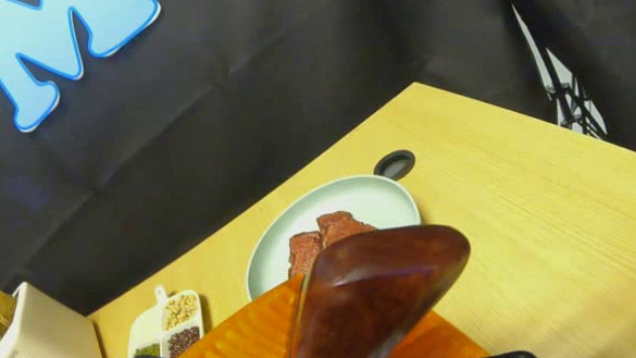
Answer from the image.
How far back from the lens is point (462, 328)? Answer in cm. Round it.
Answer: 22 centimetres
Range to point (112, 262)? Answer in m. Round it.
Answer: 0.61 metres
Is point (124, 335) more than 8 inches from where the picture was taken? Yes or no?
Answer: Yes
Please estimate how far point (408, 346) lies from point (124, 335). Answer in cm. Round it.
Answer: 54 centimetres
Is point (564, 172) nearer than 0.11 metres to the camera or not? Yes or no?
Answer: No
